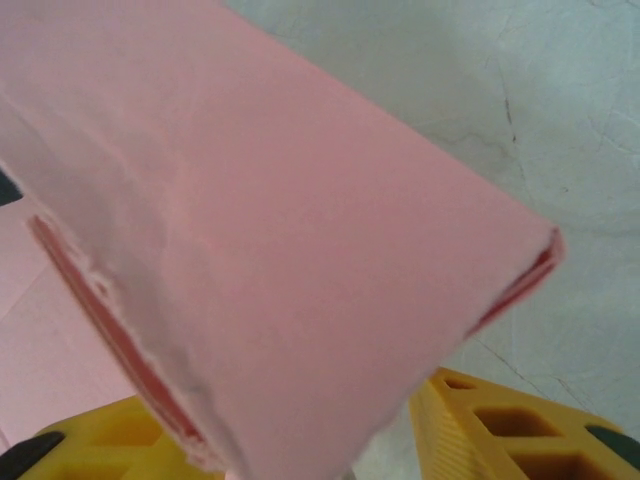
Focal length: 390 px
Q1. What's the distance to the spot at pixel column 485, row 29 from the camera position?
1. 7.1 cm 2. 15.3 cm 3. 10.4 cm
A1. 2. 15.3 cm

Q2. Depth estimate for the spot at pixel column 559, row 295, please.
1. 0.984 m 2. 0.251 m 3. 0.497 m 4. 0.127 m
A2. 4. 0.127 m

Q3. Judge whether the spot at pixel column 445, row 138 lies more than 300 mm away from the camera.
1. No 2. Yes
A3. 1. No

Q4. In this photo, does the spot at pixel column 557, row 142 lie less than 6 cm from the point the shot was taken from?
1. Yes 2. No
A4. 2. No

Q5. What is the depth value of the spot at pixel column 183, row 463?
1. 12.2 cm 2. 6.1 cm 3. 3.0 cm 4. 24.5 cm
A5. 2. 6.1 cm

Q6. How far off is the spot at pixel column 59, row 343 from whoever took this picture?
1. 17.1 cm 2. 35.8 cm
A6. 1. 17.1 cm

